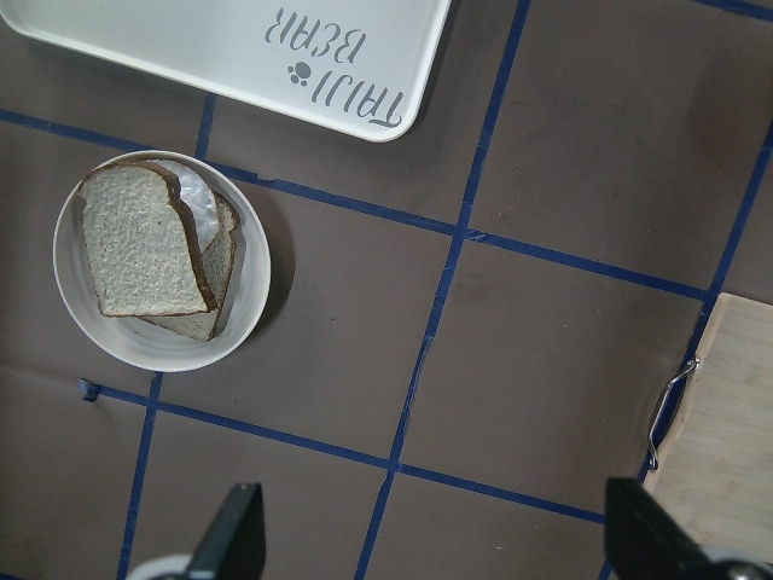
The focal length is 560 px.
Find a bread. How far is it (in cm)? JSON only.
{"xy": [146, 265], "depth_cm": 49.2}
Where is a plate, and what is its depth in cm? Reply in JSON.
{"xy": [143, 344], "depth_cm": 53.7}
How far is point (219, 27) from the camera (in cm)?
48.6
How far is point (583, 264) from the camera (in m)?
0.509
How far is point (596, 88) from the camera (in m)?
0.481
